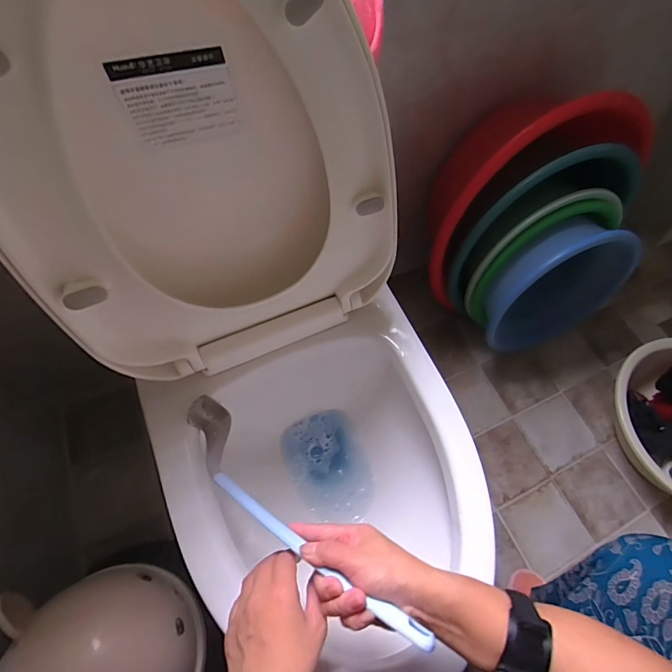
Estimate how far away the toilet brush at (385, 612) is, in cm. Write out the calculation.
Opposite edges: (195, 401), (426, 652)
Physical span parallel to the image plane ≈ 35.3 cm
Span in the image = √((426 - 195)² + (652 - 401)²) = 341 px
Focal length ≈ 400 px
Depth = focal length × physical span / span in the image = 400 × 35.3 / 341 = 41.4 cm
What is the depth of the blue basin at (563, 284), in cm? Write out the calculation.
Opposite edges: (487, 344), (634, 234)
Physical span parallel to the image plane ≈ 41.4 cm
Span in the image = √((634 - 487)² + (344 - 234)²) = 184 px
Depth = focal length × physical span / span in the image = 400 × 41.4 / 184 = 90.0 cm
